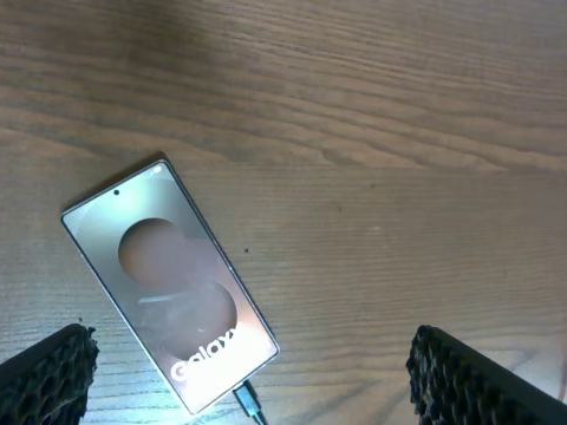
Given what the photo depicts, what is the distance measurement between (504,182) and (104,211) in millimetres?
371

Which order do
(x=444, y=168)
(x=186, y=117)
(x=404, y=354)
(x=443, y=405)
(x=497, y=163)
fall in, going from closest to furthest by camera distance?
(x=443, y=405) < (x=186, y=117) < (x=404, y=354) < (x=444, y=168) < (x=497, y=163)

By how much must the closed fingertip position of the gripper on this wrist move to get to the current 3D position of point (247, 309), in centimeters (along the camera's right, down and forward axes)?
(-1.8, 3.7, 18.1)

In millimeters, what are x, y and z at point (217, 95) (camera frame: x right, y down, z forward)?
(-50, -88, 285)

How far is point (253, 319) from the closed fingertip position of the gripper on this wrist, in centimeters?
18.9

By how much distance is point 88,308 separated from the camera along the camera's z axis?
0.243m

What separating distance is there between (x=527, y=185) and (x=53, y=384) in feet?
1.476

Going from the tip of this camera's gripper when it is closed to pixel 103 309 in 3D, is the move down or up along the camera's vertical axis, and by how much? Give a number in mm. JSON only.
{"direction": "down", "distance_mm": 31}

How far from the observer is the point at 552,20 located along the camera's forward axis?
0.438m

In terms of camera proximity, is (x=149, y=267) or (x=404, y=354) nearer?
(x=149, y=267)

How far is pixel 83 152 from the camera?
0.810 feet

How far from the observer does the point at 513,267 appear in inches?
15.54

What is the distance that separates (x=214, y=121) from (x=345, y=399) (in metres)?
0.245

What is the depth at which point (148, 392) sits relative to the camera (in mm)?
256

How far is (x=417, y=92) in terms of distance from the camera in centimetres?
35.9

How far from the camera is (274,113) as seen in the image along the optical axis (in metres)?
0.302

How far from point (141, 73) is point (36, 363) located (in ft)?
0.778

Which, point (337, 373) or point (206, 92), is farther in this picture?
point (337, 373)

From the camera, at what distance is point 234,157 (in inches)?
11.32

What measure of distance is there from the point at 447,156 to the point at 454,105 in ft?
0.166

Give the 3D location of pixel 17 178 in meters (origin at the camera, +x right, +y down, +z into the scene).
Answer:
(-0.170, -0.021, 0.231)

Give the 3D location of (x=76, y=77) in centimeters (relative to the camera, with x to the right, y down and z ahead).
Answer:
(-13.9, -9.1, 24.7)

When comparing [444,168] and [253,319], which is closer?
[253,319]

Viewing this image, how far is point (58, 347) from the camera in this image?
0.261ft

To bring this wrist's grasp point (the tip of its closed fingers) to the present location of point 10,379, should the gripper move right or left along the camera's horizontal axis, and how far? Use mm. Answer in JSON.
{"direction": "left", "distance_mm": 41}

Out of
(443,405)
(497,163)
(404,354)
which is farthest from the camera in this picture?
(497,163)

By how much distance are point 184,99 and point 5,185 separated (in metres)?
0.131
